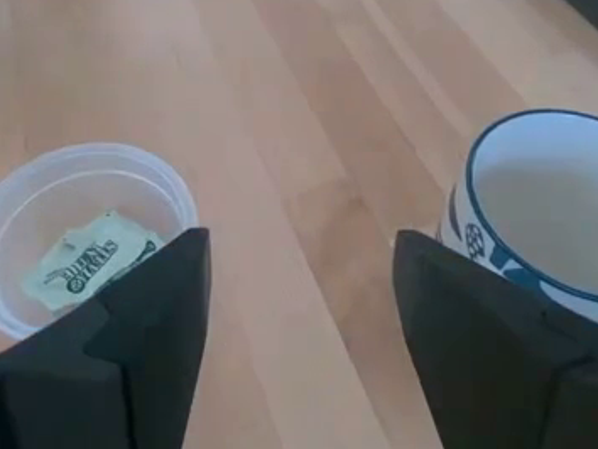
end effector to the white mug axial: 118 millimeters.
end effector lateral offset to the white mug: 131 millimeters to the right.
